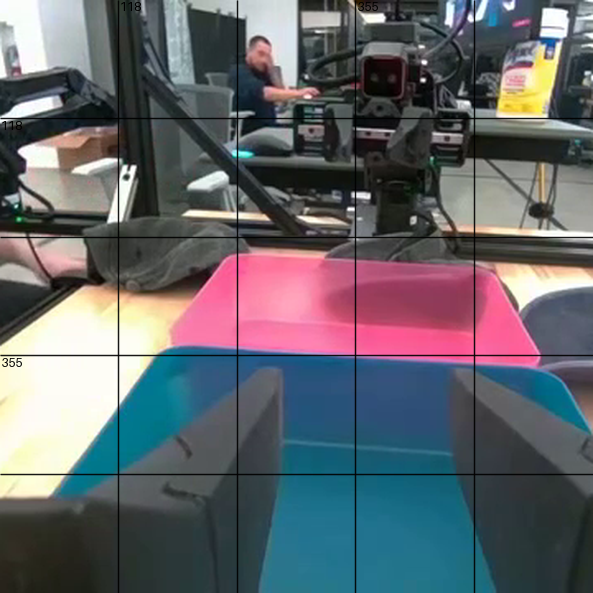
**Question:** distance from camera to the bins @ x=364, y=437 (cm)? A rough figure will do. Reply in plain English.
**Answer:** The z-distance from the camera to the bins @ x=364, y=437 is 36 cm.

